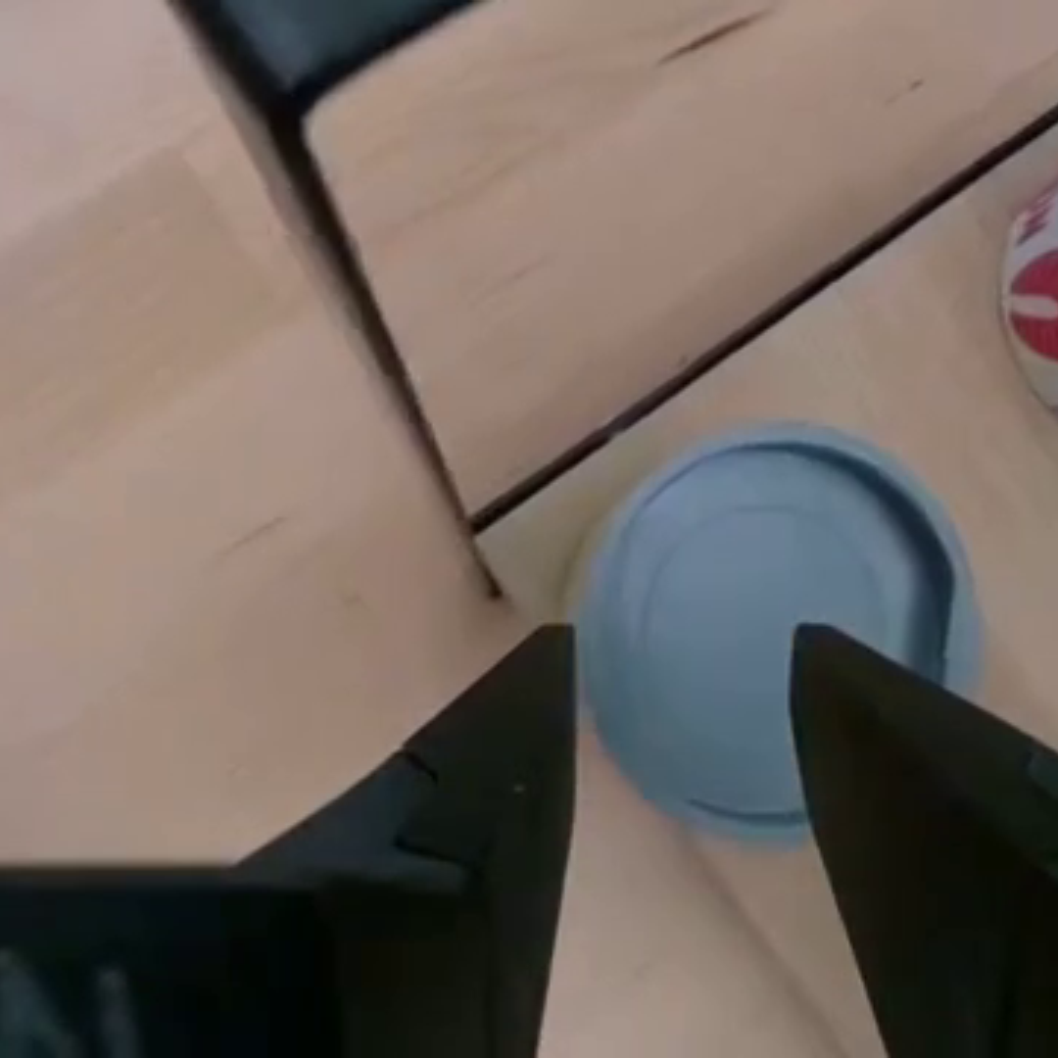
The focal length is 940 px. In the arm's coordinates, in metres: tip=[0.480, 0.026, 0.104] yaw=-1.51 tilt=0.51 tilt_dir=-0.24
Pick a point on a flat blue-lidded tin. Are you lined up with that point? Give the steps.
Flat blue-lidded tin: at (771, 621)
Spot straight below the gripper: (640, 682)
Error right in the image ~ 0.020 m
Error up in the image ~ 0.009 m
Image right, in the arm's axes = (cos(yaw), sin(yaw)) = (cos(-1.51), sin(-1.51)) = (0.061, -0.998)
Image up, in the arm's axes = (-sin(yaw), cos(yaw)) = (0.998, 0.061)
Move = error right * image right + error up * image up = 0.020 * (0.061, -0.998) + 0.009 * (0.998, 0.061) = (0.010, -0.019) m
Goal = tip + move = (0.480, 0.026) + (0.010, -0.019) = (0.490, 0.007) m
Distance to move = sqrt(0.010**2 + (-0.019)**2) = 0.021 m
Lined up (within 0.02 m)? 0.021 >= 0.02, so no
